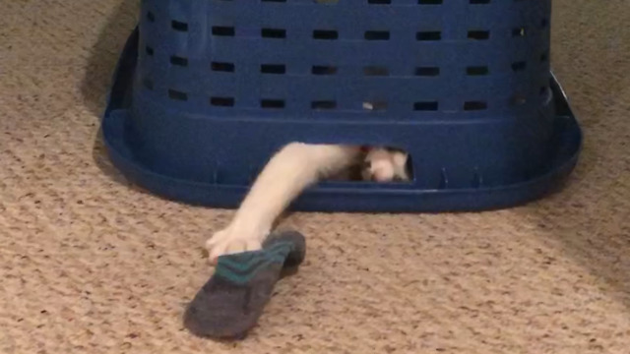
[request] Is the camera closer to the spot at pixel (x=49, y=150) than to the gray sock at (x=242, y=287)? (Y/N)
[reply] N.
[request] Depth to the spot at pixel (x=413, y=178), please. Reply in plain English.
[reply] It's 1.61m away.
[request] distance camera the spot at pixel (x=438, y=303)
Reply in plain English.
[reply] Estimated at 1.45m.
